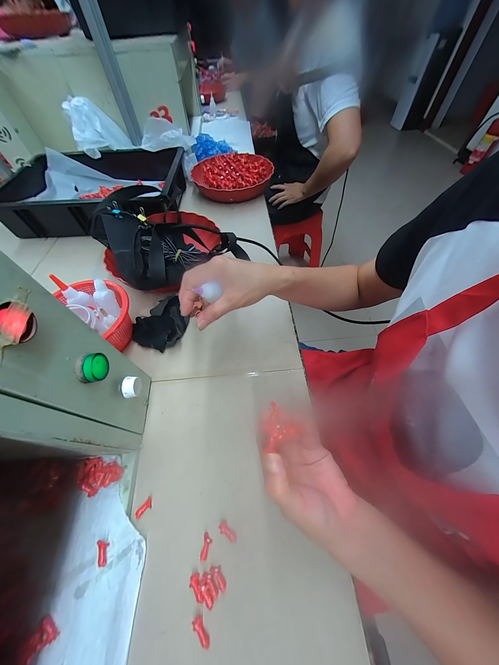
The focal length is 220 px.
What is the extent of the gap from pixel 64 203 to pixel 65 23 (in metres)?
0.950

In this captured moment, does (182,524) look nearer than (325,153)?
Yes

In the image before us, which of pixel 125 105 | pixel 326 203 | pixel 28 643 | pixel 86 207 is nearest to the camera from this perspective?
pixel 28 643

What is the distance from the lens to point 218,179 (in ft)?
2.039

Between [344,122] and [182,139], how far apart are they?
0.452m

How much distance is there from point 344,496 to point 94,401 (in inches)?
10.34

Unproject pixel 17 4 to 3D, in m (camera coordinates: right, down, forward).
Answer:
(-1.366, -1.927, 1.301)

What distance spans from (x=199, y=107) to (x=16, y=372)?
149.0 centimetres

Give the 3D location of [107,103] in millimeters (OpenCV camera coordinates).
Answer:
(-388, -626, 603)

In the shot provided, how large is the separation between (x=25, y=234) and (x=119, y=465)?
0.653m

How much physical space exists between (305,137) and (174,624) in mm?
1122

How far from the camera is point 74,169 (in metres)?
0.683

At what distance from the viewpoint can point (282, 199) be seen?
2.821 feet

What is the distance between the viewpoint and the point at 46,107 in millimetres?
655

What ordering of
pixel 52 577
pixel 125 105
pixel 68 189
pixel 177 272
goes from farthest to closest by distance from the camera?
1. pixel 68 189
2. pixel 125 105
3. pixel 177 272
4. pixel 52 577

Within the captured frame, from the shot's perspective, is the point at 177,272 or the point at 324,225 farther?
the point at 324,225

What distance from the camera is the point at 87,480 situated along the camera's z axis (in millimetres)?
267

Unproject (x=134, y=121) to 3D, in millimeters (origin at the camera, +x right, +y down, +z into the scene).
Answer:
(-330, -603, 633)

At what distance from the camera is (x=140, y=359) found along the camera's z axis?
0.387 m

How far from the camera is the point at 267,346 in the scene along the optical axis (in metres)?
0.393

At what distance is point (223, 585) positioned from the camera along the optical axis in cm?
23.0

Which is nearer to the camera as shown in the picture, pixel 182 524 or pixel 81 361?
pixel 81 361

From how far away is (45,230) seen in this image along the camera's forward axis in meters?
0.564
